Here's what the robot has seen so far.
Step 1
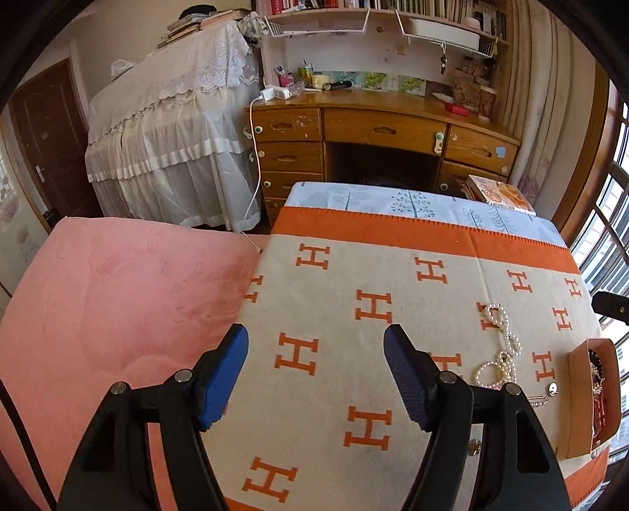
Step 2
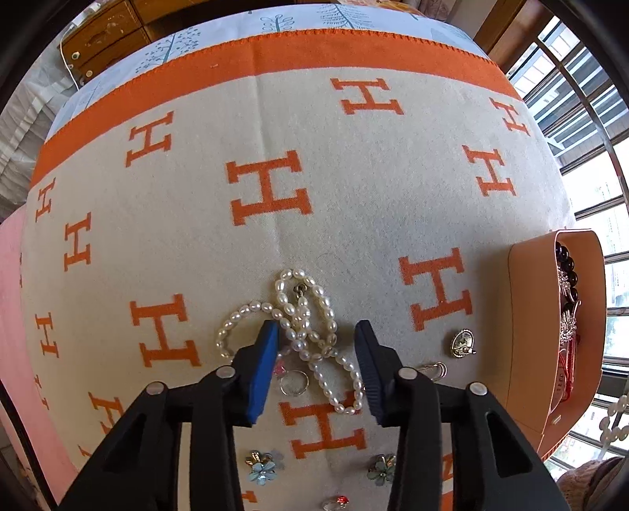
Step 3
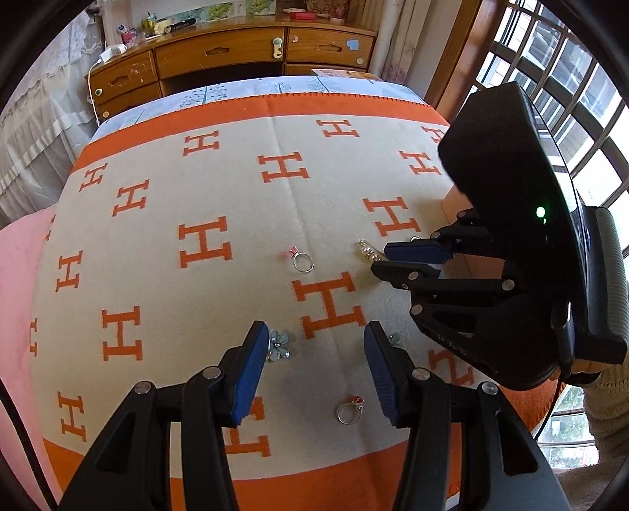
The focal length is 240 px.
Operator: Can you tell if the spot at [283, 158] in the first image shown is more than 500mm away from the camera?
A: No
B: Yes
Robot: B
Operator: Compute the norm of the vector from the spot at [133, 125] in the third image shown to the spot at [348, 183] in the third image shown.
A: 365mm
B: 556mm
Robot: A
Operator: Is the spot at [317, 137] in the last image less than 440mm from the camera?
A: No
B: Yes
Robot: B
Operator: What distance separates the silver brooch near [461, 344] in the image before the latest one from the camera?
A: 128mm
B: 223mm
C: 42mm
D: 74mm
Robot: A
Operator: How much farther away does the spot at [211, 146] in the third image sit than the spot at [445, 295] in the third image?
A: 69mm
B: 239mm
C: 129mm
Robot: C
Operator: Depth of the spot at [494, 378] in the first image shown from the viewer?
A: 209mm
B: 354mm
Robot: A
